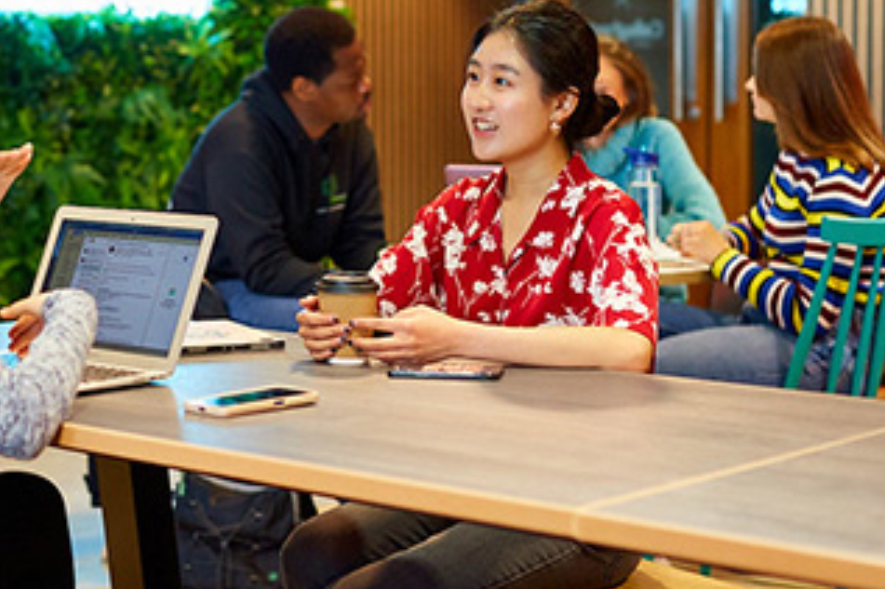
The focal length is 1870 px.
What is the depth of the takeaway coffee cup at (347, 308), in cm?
285.4
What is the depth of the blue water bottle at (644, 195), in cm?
507.4
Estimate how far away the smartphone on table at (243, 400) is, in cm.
250.2
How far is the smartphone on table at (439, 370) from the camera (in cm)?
269.7
